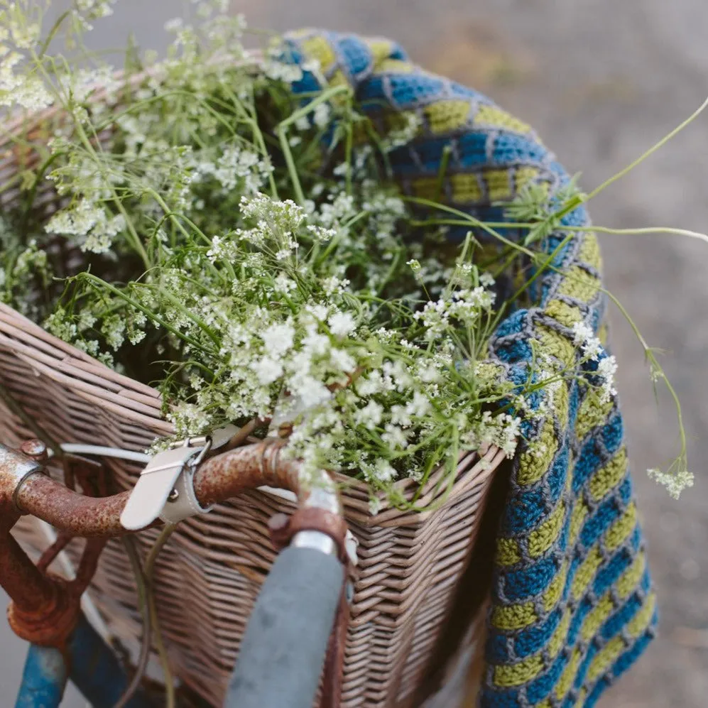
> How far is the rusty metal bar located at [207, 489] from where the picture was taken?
Approximately 78.6 centimeters
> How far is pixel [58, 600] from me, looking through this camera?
Approximately 98.6 centimeters
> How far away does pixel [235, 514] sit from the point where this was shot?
Approximately 88.3 centimeters
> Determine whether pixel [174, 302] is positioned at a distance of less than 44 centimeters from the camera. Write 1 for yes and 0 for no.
0
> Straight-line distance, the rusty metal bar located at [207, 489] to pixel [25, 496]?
Approximately 16.1 centimeters
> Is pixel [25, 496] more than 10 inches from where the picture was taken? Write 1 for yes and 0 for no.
1
